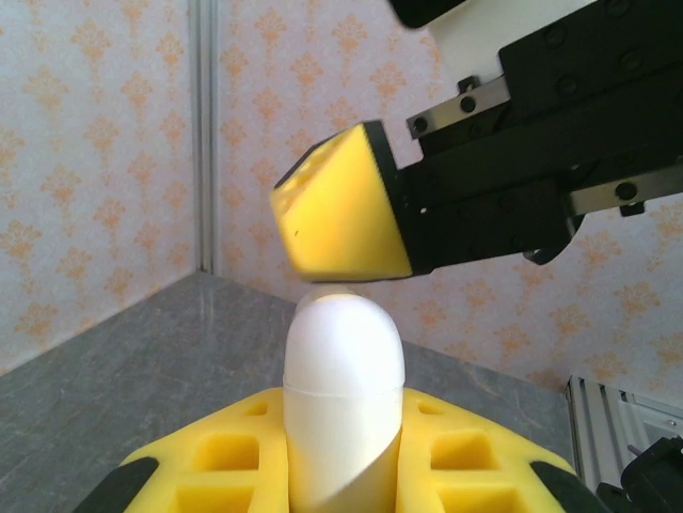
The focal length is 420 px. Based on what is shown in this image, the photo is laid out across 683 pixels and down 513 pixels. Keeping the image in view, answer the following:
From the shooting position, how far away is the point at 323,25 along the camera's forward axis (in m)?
0.651

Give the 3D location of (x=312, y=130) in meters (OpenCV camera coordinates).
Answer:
(-0.041, -0.217, 0.719)

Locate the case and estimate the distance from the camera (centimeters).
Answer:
[344, 352], 6.6 centimeters

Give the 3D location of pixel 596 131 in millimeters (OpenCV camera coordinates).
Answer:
(80, -39, 129)

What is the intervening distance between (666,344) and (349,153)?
68.7 centimetres

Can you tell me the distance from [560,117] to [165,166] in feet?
2.401

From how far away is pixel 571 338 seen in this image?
658mm

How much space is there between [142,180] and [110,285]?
187mm

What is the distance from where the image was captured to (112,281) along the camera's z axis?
0.705 m

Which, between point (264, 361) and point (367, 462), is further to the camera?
point (264, 361)

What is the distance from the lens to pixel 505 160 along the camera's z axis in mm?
146

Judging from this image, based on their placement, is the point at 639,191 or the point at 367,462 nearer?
the point at 367,462

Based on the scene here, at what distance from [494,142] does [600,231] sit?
1.790 ft

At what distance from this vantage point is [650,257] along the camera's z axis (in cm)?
57.5

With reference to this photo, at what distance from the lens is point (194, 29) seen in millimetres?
709

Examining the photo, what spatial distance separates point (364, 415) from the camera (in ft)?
0.211

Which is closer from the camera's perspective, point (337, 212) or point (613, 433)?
point (337, 212)

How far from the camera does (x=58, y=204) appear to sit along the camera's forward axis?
586mm
